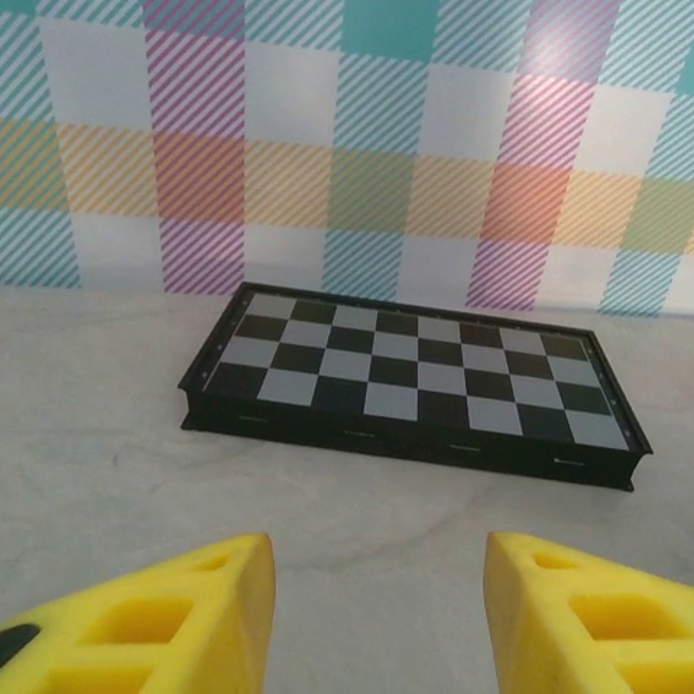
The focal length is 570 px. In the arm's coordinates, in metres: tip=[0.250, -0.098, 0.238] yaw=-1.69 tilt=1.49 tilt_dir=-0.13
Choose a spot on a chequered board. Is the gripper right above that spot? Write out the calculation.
Chequered board: at (412, 383)
Where the gripper would land: below the picture
Gap right in the picture: about 0.054 m
Gap up in the picture: about 0.319 m
Picture right, in the arm's axes = (cos(yaw), sin(yaw)) = (cos(-1.69), sin(-1.69)) = (-0.119, -0.993)
Picture up, in the arm's axes = (-sin(yaw), cos(yaw)) = (0.993, -0.119)
Move = gap right * picture right + gap up * picture up = 0.054 * (-0.119, -0.993) + 0.319 * (0.993, -0.119) = (0.310, -0.092) m
New position = tip + move = (0.250, -0.098) + (0.310, -0.092) = (0.560, -0.190) m
Distance to move = sqrt(0.310^2 + (-0.092)^2) = 0.323 m
Lined up (within 0.02 m)? 0.323 >= 0.02, so no
